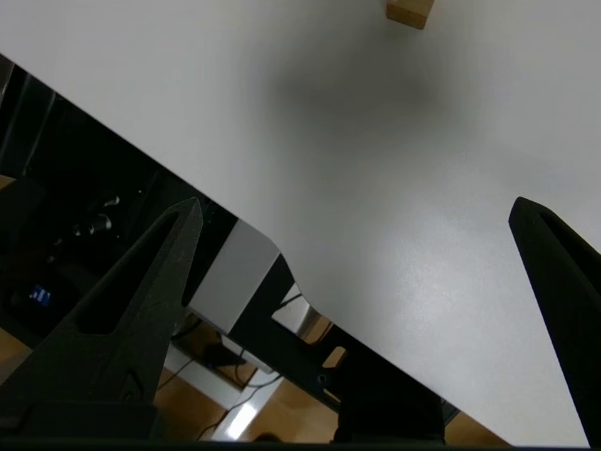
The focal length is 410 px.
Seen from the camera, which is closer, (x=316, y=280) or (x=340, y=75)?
(x=340, y=75)

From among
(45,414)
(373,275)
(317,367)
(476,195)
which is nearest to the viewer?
(45,414)

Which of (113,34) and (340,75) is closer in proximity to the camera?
(340,75)

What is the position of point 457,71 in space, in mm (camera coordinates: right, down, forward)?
(97, -95, 248)

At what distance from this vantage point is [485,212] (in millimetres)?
259

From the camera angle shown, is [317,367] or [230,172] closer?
[230,172]

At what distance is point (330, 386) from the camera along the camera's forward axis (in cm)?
41.0

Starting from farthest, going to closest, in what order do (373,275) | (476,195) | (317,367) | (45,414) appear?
(317,367) > (373,275) > (476,195) > (45,414)

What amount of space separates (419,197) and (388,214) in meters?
0.023

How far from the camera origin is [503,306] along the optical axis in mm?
267

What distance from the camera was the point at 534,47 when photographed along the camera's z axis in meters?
0.238

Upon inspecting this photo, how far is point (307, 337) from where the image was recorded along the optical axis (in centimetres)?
41.3

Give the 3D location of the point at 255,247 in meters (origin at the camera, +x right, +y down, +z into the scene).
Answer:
(-0.042, 0.021, 0.388)

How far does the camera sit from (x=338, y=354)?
1.348 ft

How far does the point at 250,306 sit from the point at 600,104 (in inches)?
12.74

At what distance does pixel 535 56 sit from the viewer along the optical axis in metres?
0.239

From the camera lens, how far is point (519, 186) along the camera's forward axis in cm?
25.3

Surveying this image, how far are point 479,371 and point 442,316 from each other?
49 millimetres

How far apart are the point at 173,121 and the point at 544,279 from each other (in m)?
0.251

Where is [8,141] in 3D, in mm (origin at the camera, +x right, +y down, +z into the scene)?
(-301, -86, 434)

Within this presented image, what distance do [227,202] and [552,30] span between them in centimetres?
23.0

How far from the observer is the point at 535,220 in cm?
11.0

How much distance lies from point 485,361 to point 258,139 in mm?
219
